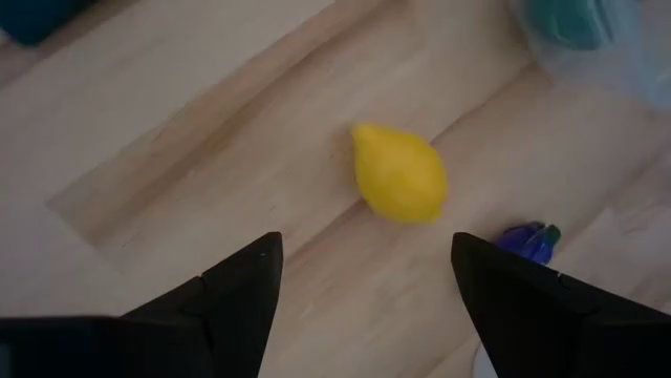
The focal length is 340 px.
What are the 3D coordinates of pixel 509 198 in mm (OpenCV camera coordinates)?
(119, 5, 234)

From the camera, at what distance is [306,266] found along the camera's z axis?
7.74 inches

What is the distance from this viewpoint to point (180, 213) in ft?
0.554

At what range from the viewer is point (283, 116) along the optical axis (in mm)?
176

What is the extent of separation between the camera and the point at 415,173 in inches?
6.57

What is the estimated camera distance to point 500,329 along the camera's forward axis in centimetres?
8.1

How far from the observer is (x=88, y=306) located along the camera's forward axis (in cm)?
16.4

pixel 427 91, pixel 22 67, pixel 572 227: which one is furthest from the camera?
pixel 572 227

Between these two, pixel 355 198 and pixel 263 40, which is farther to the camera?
pixel 355 198

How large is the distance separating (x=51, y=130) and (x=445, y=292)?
9.29 inches

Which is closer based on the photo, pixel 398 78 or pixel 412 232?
pixel 398 78

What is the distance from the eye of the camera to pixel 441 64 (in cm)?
19.8

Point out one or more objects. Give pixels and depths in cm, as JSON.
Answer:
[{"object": "yellow lemon", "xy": [398, 173], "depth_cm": 16.6}]

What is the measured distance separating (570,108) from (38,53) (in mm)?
303

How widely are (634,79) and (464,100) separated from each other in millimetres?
152

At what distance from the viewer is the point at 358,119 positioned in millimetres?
189

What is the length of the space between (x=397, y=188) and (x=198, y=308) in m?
0.123

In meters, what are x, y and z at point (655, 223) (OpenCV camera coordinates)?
(0.275, 0.027, 0.291)
